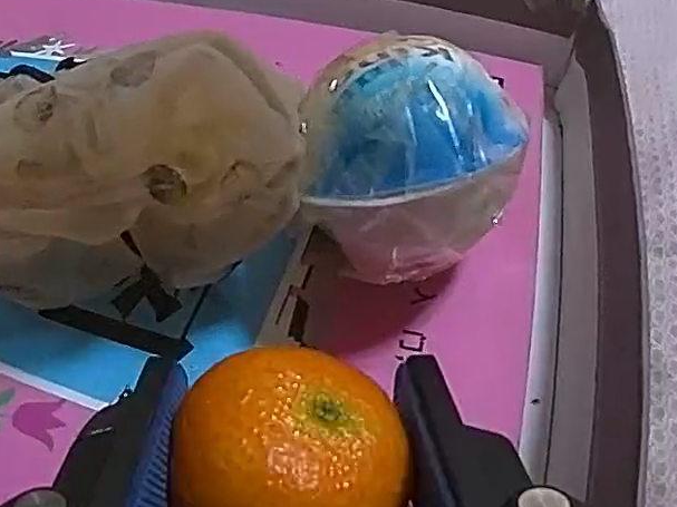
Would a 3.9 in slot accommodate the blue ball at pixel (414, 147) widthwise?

yes

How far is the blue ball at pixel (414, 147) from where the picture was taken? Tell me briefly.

Approximately 4.7 in.

